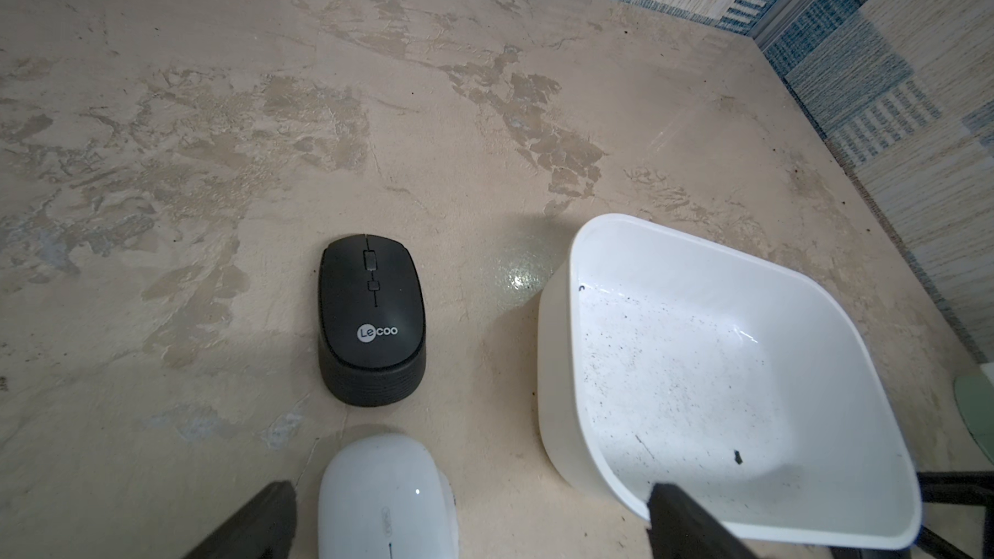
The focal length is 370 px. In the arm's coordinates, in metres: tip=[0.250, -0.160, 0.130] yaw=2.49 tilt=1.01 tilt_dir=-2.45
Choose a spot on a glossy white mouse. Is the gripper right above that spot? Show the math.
Glossy white mouse: at (388, 536)
Spot straight below the gripper: (417, 504)
Gap right in the picture ≈ -0.012 m
Gap up in the picture ≈ -0.010 m
Picture right, in the arm's axes = (cos(yaw), sin(yaw)) = (cos(2.49), sin(2.49)) = (-0.795, 0.606)
Picture up, in the arm's axes = (-sin(yaw), cos(yaw)) = (-0.606, -0.795)
Move = gap right · picture right + gap up · picture up = -0.012 · (-0.795, 0.606) + (-0.010) · (-0.606, -0.795) = (0.016, 0.001) m
New position = tip + move = (0.250, -0.160) + (0.016, 0.001) = (0.266, -0.159) m
Distance to move = √(0.016² + 0.001²) = 0.016 m
Lined up (within 0.02 m)? 0.016 < 0.02, so yes
